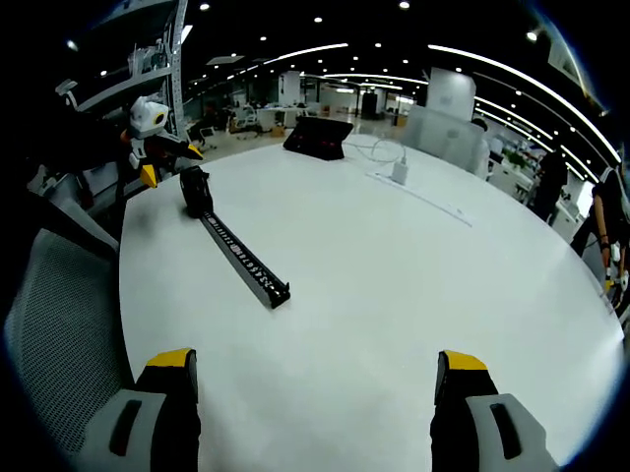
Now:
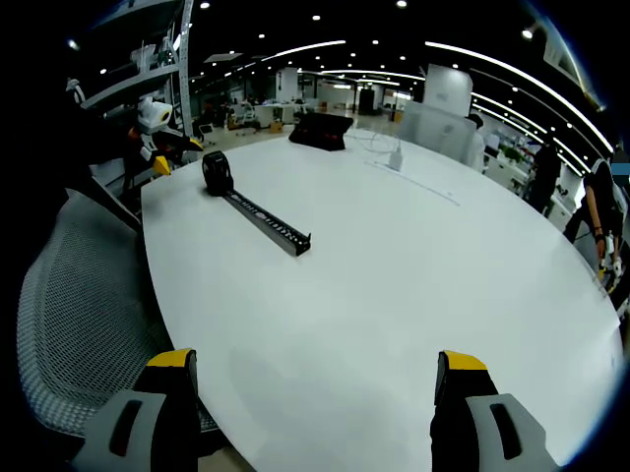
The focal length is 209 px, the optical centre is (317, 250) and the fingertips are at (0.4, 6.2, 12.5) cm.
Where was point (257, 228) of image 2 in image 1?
[231, 265]
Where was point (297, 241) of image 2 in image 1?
[274, 290]
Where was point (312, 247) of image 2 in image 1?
[293, 294]
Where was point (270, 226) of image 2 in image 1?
[244, 266]
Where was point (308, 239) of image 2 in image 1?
[287, 288]
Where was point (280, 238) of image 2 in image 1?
[254, 283]
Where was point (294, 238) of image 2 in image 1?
[271, 285]
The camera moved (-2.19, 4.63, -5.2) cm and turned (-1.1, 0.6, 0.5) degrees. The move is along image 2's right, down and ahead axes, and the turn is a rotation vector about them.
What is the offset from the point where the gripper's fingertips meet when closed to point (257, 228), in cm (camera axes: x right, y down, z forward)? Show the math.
Same point in image 1: (231, 265)
Lens distortion: small
With the camera's turn undone = (231, 265) rotated by (1.1, -0.6, -0.5) degrees = (229, 262)
Parallax in y = 262 − 228 = 34 px
Pixels from centre = 262 − 250 = 12 px
Depth = (focal length × move down − pixels from centre × move ahead) ÷ parallax = (209 × 4.63 − 12 × (-5.2)) ÷ 34 = (967.67 − (-62.4)) ÷ 34 = 1030.07 ÷ 34 = 30.3 cm
Right of the camera ≈ -9.0 cm
Down from the camera ≈ -3.3 cm
Offset = (right, down, depth) − fingertips = (-9.0, -3.3, 30.3) − (0.4, 6.2, 12.5) = (-9.4, -9.5, 17.8) cm
Would closing now pinch that exact spot? no
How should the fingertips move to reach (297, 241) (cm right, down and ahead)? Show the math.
Same point in image 1: (274, 290)
Lens distortion: small
With the camera's turn undone = (274, 290) rotated by (1.1, -0.6, -0.5) degrees = (272, 286)
Parallax in y = 286 − 241 = 45 px
Pixels from centre = 286 − 250 = 36 px
Depth = (focal length × move down − pixels from centre × move ahead) ÷ parallax = (209 × 4.63 − 36 × (-5.2)) ÷ 45 = (967.67 − (-187.2)) ÷ 45 = 1154.87 ÷ 45 = 25.7 cm
Right of the camera = (x − centre x) × depth ÷ focal length = (297 − 317) × 25.7 ÷ 209 = -2.5 cm
Down from the camera = (y − centre y) × depth ÷ focal length = (241 − 250) × 25.7 ÷ 209 = -1.1 cm
Offset = (right, down, depth) − fingertips = (-2.5, -1.1, 25.7) − (0.4, 6.2, 12.5) = (-2.9, -7.3, 13.2) cm
Would closing now pinch that exact spot? no
